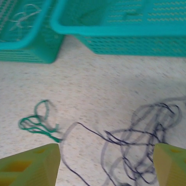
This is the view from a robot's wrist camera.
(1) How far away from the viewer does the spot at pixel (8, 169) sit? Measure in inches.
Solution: 2.8 in from the camera.
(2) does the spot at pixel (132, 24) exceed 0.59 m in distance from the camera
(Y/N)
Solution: N
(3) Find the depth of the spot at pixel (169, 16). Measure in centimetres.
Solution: About 29.8 cm.
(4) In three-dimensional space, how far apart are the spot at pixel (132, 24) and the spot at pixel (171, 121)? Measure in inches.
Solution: Best guess: 8.5 in.
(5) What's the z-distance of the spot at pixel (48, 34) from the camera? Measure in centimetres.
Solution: 29.1 cm.
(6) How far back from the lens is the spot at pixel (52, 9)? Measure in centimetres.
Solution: About 26.7 cm from the camera.
